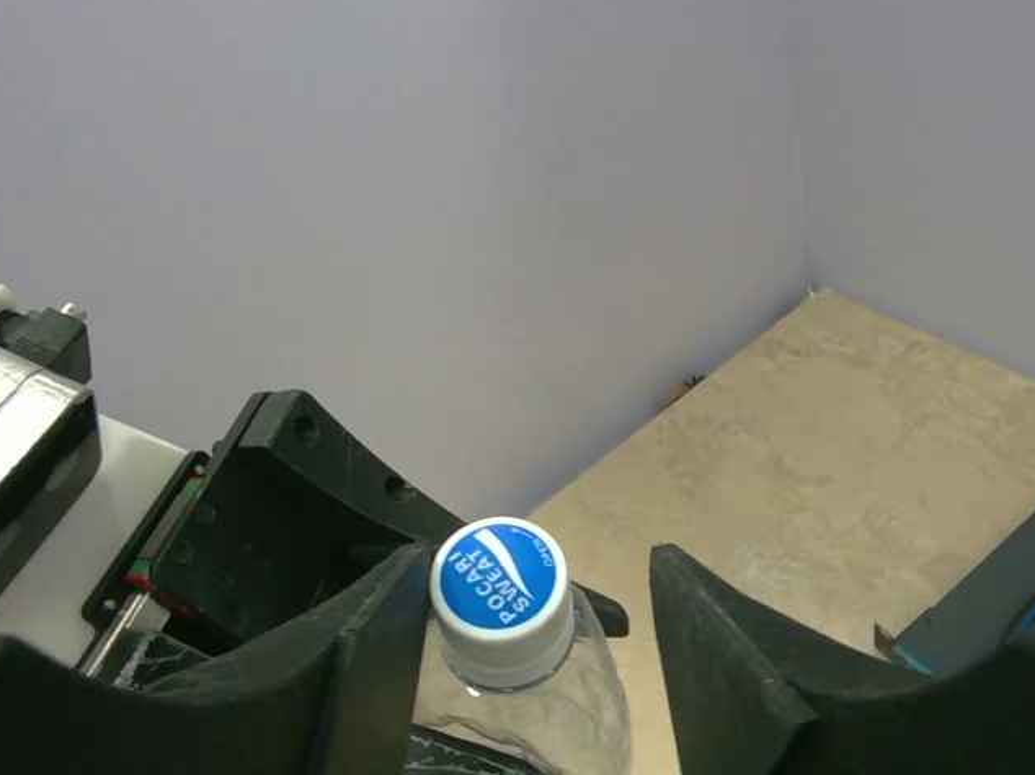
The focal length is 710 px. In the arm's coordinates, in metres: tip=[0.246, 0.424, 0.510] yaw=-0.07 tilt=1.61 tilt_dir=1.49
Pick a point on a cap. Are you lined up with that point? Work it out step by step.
Cap: at (497, 580)
Where the gripper would land if it went straight down: (547, 578)
Error right in the picture ≈ -0.010 m
Error up in the picture ≈ -0.001 m
Picture right, in the arm's axes = (cos(yaw), sin(yaw)) = (cos(-0.07), sin(-0.07)) = (0.998, -0.070)
Picture up, in the arm's axes = (-sin(yaw), cos(yaw)) = (0.070, 0.998)
Move = error right × picture right + error up × picture up = -0.010 × (0.998, -0.070) + (-0.001) × (0.070, 0.998) = (-0.010, 0.000) m
Goal = tip + move = (0.246, 0.424) + (-0.010, 0.000) = (0.236, 0.424) m
Distance to move = √((-0.010)² + 0.000²) = 0.010 m
Lined up (within 0.02 m)? 0.010 < 0.02, so yes
